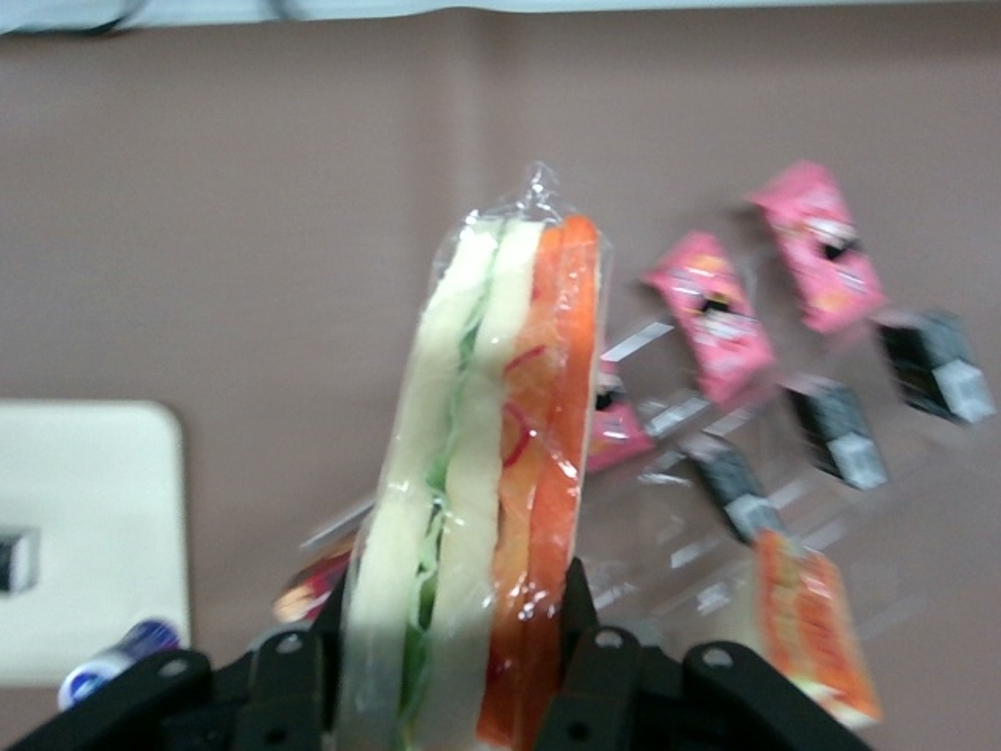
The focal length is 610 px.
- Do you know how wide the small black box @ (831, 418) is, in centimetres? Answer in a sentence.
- For the small black box @ (831, 418), the width is 3.8 cm.
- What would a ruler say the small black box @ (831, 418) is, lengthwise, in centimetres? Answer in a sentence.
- End to end, the small black box @ (831, 418) spans about 8.1 cm.
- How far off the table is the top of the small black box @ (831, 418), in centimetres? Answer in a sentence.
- The top of the small black box @ (831, 418) is 14.6 cm above the table.
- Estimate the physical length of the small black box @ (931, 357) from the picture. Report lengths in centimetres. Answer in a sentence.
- Taking its longest dimension, the small black box @ (931, 357) measures about 7.6 cm.
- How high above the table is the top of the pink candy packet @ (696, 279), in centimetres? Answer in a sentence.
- Measured up from the table, the highest point of the pink candy packet @ (696, 279) is at 6.8 cm.
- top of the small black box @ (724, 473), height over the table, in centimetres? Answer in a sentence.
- The top of the small black box @ (724, 473) is 14.6 cm above the table.
